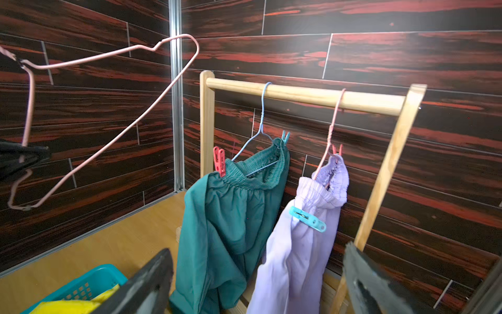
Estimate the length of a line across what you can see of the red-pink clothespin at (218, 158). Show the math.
Real size ≈ 5.6 cm
Edge pixels: (218, 147), (220, 177)
Apparent size = √((220 - 218)² + (177 - 147)²) = 30 px
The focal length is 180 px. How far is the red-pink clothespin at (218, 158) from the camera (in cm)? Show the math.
Depth = focal length × real size / apparent size = 180 × 5.6 / 30 = 33.6 cm
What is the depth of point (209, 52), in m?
0.733
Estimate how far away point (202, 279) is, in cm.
32.8
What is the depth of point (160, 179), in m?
0.946
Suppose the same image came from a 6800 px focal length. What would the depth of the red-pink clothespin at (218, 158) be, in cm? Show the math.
Depth = focal length × real size / apparent size = 6800 × 5.6 / 30 = 1269.3 cm
